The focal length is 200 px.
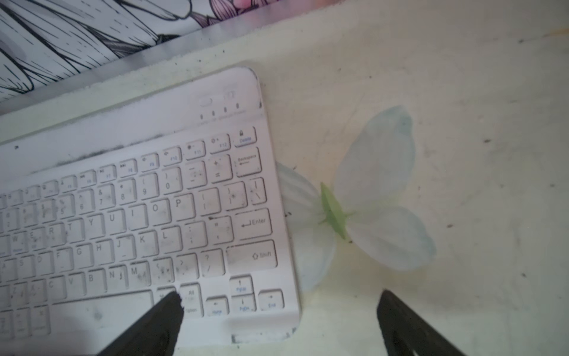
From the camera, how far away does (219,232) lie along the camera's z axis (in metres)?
0.126

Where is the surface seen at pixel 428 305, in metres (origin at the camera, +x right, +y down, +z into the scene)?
(0.080, 0.059, 0.106)

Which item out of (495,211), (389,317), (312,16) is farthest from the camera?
(312,16)

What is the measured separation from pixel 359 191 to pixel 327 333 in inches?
3.10

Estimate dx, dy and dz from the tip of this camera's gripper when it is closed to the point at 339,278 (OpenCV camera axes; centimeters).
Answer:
(3.4, -0.1, 2.0)

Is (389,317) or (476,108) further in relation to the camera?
(476,108)

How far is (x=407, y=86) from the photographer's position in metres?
0.115

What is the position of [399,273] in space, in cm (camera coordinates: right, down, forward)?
(6.6, 4.5, 11.0)

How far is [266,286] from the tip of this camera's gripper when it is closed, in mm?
27

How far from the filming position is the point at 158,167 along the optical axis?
0.448 feet

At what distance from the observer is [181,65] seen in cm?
15.0

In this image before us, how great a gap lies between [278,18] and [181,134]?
101mm

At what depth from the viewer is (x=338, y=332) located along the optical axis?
0.113 meters

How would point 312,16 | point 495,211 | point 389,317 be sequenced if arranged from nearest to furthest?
point 389,317, point 495,211, point 312,16

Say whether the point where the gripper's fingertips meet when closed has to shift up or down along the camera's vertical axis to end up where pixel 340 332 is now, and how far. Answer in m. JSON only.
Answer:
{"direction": "down", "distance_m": 0.027}

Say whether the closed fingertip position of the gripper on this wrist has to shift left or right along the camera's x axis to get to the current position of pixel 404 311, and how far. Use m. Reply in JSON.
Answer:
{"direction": "right", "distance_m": 0.048}

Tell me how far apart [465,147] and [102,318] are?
0.250m

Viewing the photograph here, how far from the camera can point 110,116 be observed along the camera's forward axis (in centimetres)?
14.9

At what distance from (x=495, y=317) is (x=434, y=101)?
0.110 meters

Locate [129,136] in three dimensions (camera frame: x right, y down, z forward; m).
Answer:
(-0.108, -0.034, 0.143)

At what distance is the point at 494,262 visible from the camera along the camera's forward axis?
0.102m

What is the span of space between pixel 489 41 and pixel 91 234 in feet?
0.898

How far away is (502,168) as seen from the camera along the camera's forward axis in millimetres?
104

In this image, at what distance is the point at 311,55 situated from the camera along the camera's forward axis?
12.7 centimetres

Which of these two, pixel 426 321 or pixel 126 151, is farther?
pixel 126 151

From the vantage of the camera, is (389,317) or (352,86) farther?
(352,86)
